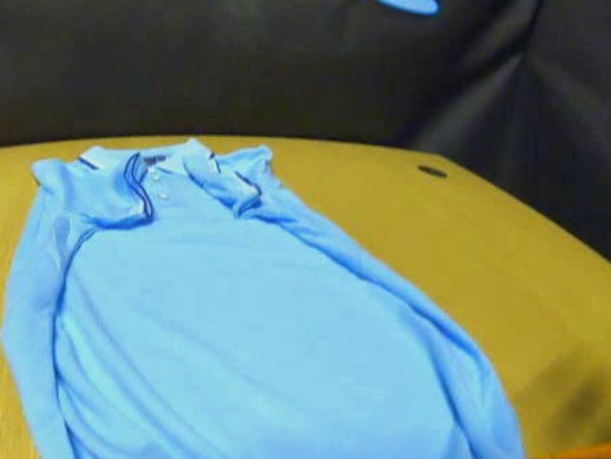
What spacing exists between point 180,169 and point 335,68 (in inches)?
15.10

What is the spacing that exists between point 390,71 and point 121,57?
1.488ft

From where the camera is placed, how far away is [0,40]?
462mm

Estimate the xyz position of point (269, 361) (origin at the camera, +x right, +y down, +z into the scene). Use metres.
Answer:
(-0.019, 0.080, 0.226)

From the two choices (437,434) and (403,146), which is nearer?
(437,434)

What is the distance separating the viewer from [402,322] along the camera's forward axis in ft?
0.94

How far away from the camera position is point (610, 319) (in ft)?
1.23

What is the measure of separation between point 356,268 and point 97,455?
23.9cm

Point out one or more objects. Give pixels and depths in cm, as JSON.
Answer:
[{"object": "light blue polo shirt", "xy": [223, 357], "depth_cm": 22.2}]

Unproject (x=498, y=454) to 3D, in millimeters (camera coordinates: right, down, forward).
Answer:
(101, 118, 178)

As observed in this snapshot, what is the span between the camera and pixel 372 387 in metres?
0.22

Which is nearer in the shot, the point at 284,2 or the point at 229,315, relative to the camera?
the point at 229,315

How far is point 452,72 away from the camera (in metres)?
0.82

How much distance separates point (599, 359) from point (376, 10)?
675 mm

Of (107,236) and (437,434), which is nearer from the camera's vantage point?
(437,434)

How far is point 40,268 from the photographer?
0.26 m

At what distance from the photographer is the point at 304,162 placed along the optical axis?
61.2 cm

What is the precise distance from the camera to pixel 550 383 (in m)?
0.26
